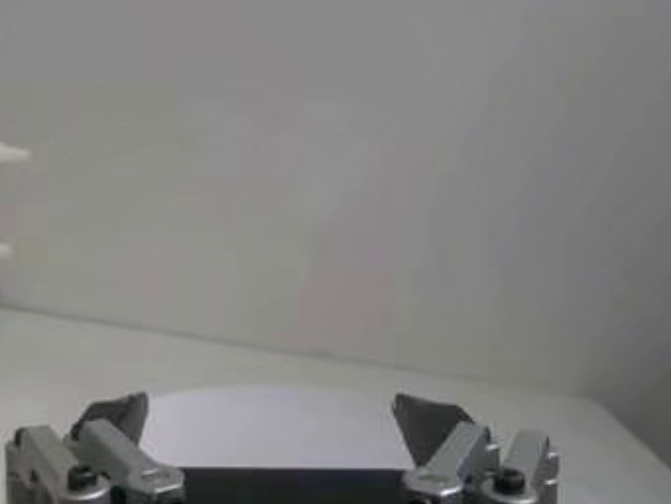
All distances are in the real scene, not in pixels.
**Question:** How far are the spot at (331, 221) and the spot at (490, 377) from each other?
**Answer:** ~0.228m

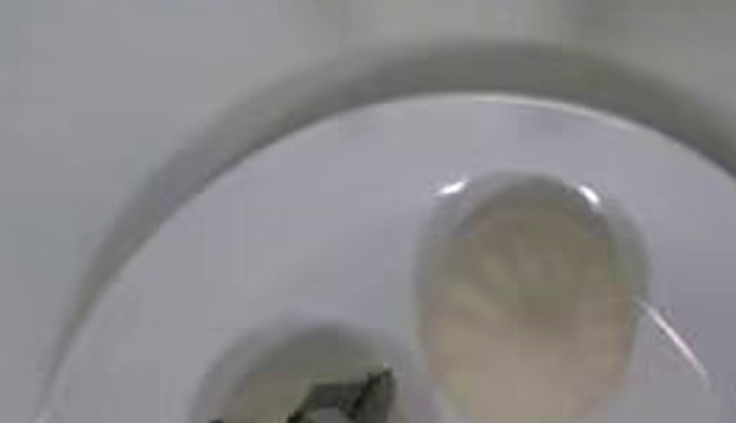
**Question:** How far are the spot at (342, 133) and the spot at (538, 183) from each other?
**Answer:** ~0.074m

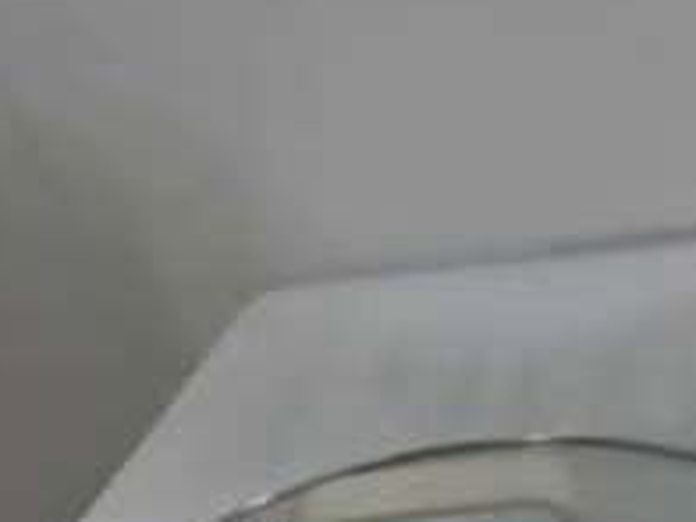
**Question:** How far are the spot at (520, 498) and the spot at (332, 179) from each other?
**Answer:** ~0.421m

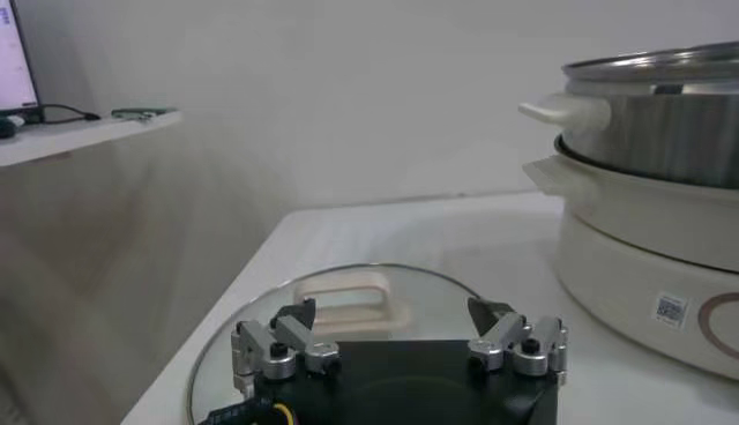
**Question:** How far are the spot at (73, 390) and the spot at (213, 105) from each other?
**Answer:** ~0.851m

